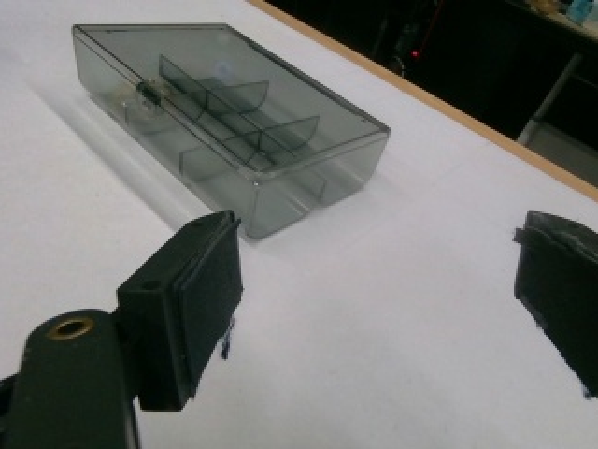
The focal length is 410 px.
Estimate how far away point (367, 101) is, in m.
0.431
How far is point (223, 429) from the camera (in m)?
0.154
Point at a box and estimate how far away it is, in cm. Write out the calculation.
Position in the image: (264, 141)
Endpoints: (74, 26), (343, 197)
Size in pixels = sqrt((343 - 74)**2 + (197 - 26)**2) = 319 px
Actual size ~ 20.4 cm
Depth = focal length * actual size / size in pixels = 410 * 20.4 / 319 = 26.2 cm
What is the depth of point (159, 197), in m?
0.235
